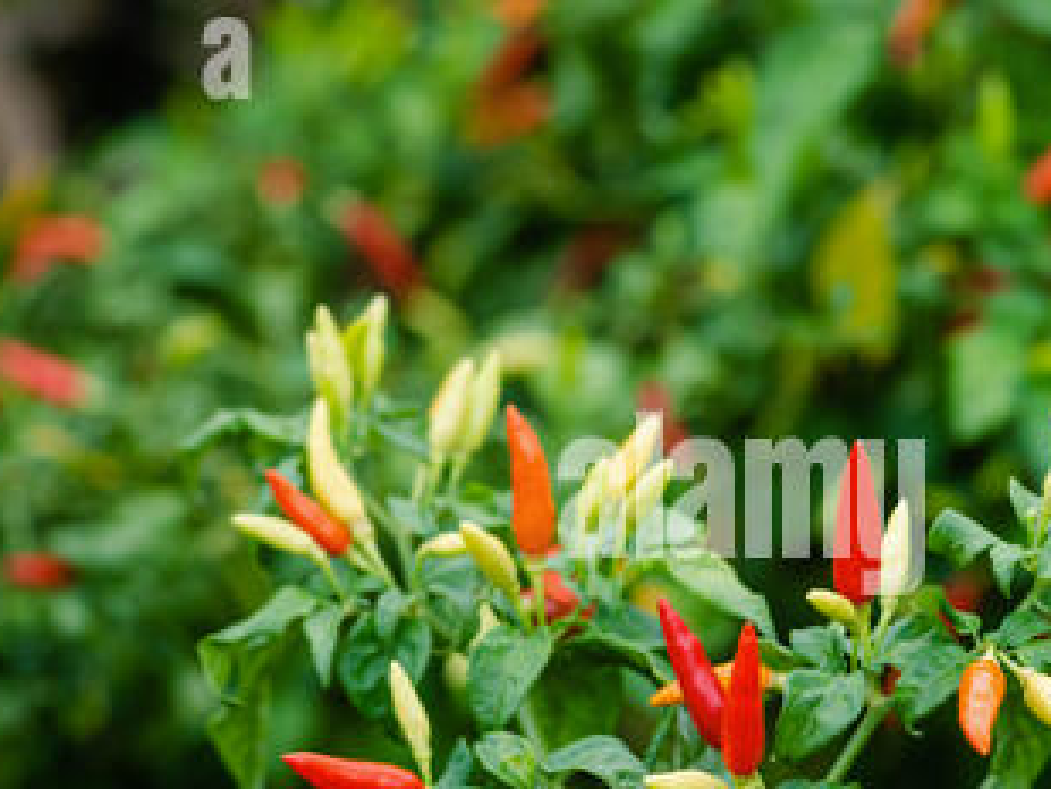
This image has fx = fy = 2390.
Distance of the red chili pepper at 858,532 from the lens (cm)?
54.6 cm
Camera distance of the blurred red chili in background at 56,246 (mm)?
1014 mm
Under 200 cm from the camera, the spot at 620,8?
yep
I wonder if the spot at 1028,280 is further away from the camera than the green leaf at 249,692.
yep
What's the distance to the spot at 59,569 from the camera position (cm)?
89.7 cm
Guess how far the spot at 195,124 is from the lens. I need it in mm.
1136 mm
